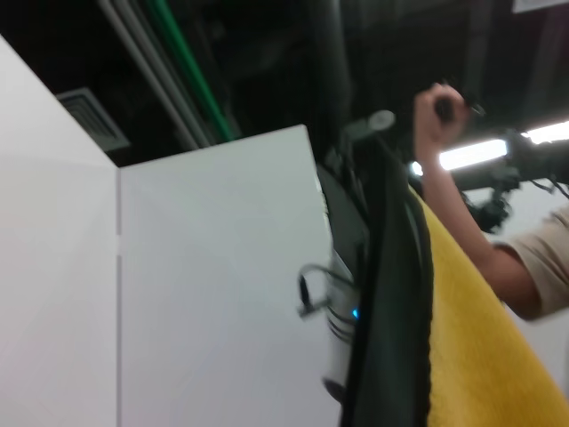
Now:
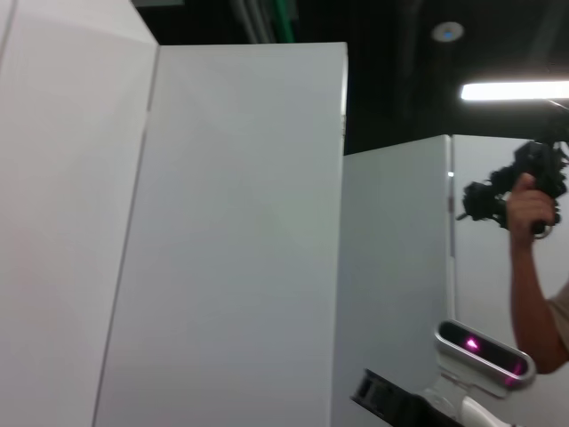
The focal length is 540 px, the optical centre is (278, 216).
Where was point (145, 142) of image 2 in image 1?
[120, 266]
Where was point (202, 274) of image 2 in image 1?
[211, 394]
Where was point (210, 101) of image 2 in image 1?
[181, 209]
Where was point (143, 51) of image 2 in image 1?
[103, 175]
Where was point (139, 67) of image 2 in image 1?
[101, 191]
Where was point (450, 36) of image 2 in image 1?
[383, 124]
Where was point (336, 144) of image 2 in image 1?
[321, 222]
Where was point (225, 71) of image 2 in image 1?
[191, 177]
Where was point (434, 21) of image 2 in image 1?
[367, 112]
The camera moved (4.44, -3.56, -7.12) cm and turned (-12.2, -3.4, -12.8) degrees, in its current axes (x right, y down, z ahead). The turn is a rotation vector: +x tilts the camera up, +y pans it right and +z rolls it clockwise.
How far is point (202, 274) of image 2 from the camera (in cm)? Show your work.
Match in image 1: (211, 394)
Lens distortion: small
Corrected for the turn = (211, 394) rotated by (12.2, 3.4, 12.8) degrees = (222, 259)
Disparity in x = 222 - 202 = 20 px
Pixels from centre = 222 - 278 = -56 px
Depth = (focal length * move right - pixels from centre * move ahead) / disparity = (540 * 4.44 - (-56) * (-7.12)) / 20 = (2397.6 - 398.72) / 20 = 1998.88 / 20 = 99.9 cm
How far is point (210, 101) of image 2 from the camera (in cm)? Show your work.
Match in image 1: (181, 209)
Lens distortion: small
Corrected for the turn = (181, 209) rotated by (12.2, 3.4, 12.8) degrees = (228, 75)
Disparity in y = 75 - 101 = -26 px
Pixels from centre = 75 - 216 = -141 px
Depth = (focal length * move down - pixels from centre * move ahead) / disparity = (540 * (-3.56) - (-141) * (-7.12)) / (-26) = (-1922.4 - 1003.92) / (-26) = -2926.32 / (-26) = 112.6 cm
